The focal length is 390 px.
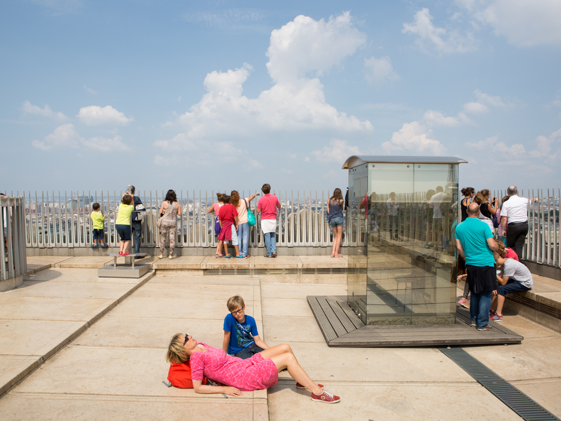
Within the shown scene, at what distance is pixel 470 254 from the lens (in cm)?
560

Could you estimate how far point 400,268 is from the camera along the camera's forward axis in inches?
237

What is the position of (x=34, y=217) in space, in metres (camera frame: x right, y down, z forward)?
(-6.71, 0.19, 10.54)

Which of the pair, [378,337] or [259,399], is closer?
[259,399]

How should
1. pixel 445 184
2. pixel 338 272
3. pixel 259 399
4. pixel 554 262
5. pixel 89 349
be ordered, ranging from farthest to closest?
pixel 338 272 → pixel 554 262 → pixel 445 184 → pixel 89 349 → pixel 259 399

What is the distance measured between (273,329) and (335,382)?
1.80m

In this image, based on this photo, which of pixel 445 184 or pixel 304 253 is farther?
pixel 304 253

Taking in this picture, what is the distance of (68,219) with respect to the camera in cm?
1058

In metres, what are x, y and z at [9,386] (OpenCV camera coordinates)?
(-2.42, 1.57, 3.44)

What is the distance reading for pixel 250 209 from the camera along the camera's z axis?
34.2 ft

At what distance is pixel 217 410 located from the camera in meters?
3.24

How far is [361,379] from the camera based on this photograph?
4.12 meters

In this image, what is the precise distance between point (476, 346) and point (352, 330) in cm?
161

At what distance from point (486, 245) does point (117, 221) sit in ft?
25.1

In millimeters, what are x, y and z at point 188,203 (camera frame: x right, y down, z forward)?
(-2523, -176, 10628)

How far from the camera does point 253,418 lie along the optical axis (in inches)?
123

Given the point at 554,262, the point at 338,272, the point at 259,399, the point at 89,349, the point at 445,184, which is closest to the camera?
the point at 259,399

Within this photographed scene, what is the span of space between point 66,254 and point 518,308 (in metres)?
10.5

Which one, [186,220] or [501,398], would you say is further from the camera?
[186,220]

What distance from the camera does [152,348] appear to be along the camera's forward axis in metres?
4.61

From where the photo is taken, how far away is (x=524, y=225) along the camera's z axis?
8.27m

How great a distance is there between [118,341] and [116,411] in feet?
5.70

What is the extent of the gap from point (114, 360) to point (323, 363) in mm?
2329
